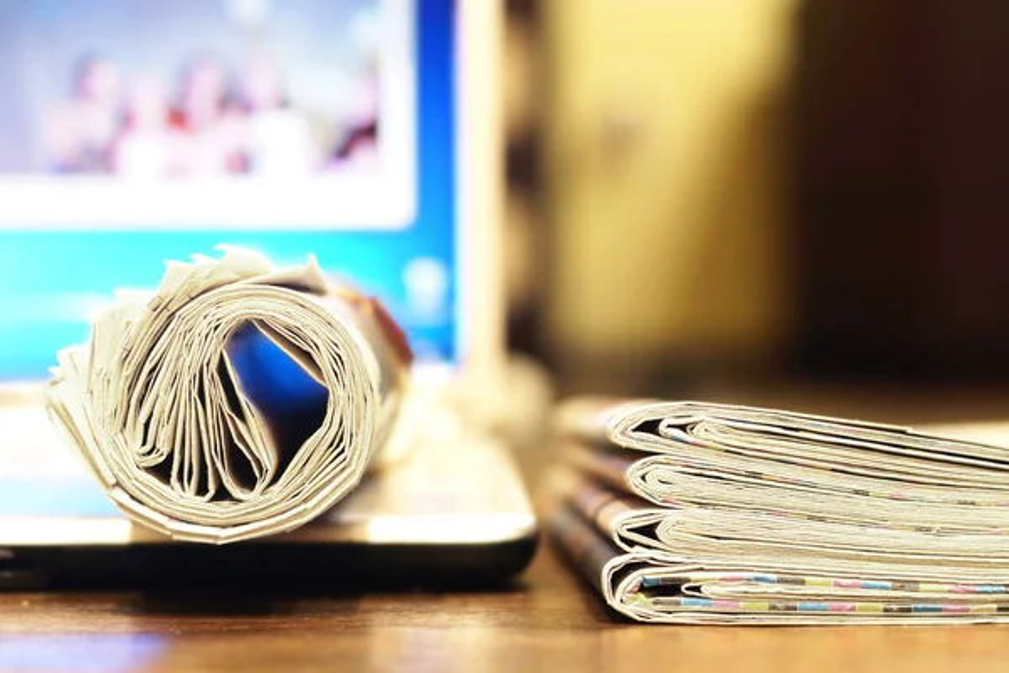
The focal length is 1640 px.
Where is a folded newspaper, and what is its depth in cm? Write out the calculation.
Location: (232, 396)
Endpoints: (54, 423), (407, 369)
Apparent span = √((407 - 54)² + (423 - 369)²) = 357 px
Physical span ≈ 7.0 cm
Depth = focal length · physical span / apparent span = 1640 · 7.0 / 357 = 32.2 cm
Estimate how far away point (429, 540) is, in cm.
34.8
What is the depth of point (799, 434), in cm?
33.0
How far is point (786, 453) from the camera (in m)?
0.33
